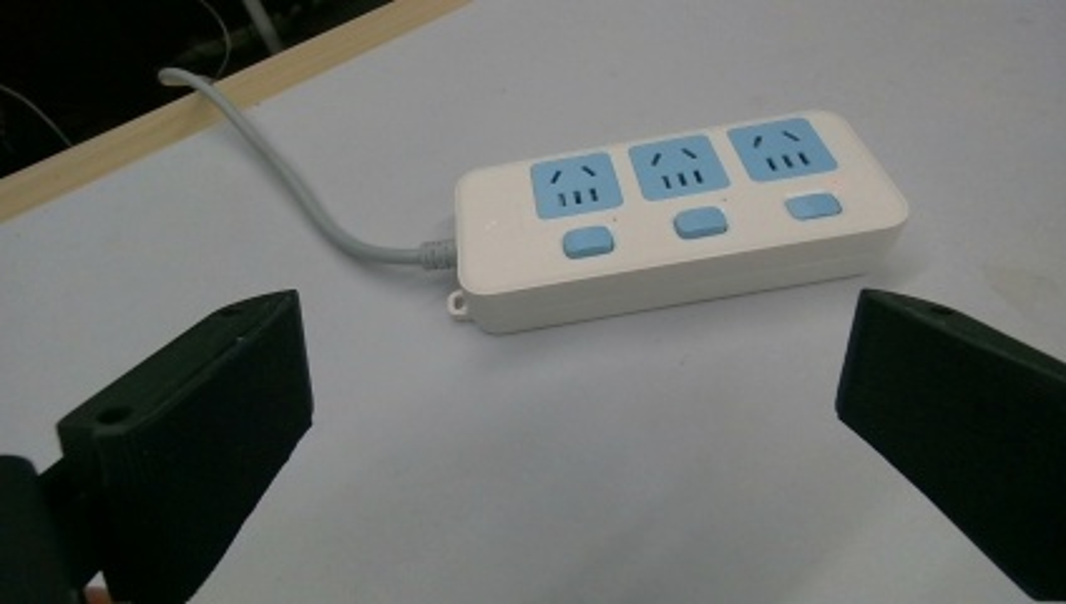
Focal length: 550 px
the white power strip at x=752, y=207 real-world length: 16.5 centimeters
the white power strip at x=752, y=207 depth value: 20.5 centimeters
